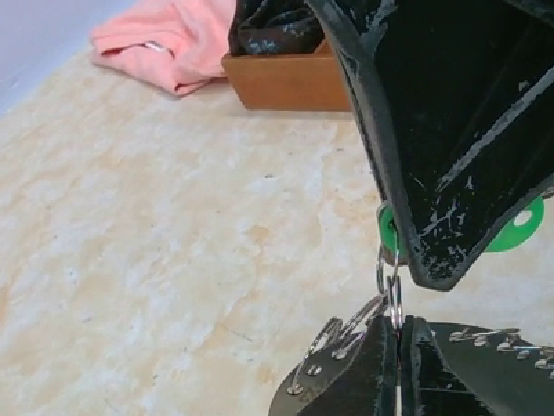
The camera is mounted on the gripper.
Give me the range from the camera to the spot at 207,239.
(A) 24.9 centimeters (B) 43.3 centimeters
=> (B) 43.3 centimeters
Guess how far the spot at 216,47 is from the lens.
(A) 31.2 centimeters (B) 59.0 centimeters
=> (B) 59.0 centimeters
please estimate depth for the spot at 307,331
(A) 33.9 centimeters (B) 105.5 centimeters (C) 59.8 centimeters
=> (A) 33.9 centimeters
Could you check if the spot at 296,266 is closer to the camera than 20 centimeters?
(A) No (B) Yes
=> (A) No
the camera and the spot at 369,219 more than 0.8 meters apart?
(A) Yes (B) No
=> (B) No
